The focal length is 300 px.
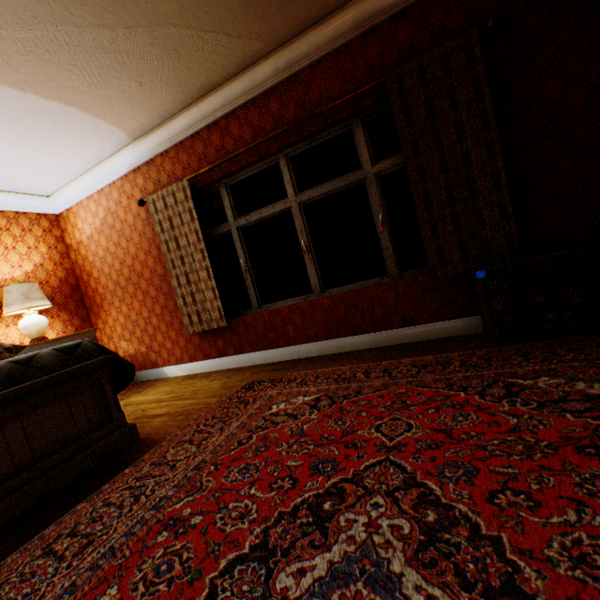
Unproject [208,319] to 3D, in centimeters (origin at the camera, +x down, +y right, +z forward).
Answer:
(25, -121, 398)

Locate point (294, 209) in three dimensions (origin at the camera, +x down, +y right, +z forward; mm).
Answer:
(-1038, -59, 3443)

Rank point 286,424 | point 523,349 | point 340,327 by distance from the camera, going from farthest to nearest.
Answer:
point 340,327
point 523,349
point 286,424

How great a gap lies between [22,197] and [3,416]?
4156 mm

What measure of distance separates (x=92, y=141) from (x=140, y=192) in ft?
2.44

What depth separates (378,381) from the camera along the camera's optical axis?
2303 millimetres

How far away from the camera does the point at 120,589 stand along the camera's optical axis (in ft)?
3.49

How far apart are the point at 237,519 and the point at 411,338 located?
2.37 metres

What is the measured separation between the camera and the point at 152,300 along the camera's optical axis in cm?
443

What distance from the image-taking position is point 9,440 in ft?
5.93

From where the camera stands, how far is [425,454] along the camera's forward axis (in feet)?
4.41

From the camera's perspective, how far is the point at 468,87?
8.09ft

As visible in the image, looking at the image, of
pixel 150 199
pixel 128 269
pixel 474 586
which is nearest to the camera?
pixel 474 586

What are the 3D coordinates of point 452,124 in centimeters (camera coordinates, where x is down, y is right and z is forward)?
(-150, 130, 256)

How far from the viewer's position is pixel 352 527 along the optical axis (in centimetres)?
106

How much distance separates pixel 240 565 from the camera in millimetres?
1022

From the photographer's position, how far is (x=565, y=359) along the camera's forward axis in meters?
1.88

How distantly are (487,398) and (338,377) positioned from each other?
1182mm

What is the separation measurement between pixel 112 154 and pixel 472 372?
4878mm

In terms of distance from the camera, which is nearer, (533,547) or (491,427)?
(533,547)

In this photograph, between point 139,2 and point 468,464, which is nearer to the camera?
point 468,464

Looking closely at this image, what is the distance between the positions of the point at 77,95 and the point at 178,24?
4.17ft

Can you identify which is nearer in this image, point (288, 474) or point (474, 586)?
point (474, 586)
